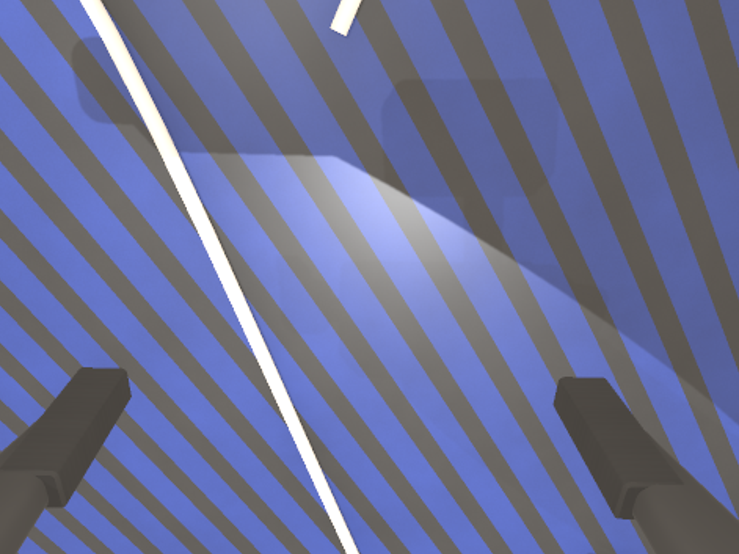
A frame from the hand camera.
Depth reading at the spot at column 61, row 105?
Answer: In camera coordinates, the spot at column 61, row 105 has a depth of 8.2 inches.
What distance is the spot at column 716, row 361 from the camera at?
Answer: The scene depth at the spot at column 716, row 361 is 10.2 inches.
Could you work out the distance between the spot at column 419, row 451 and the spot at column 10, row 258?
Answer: The spot at column 419, row 451 and the spot at column 10, row 258 are 8.5 inches apart.
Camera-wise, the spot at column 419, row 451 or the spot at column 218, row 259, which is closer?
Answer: In the depth comparison of the spot at column 419, row 451 and the spot at column 218, row 259, the closer one is the spot at column 218, row 259.
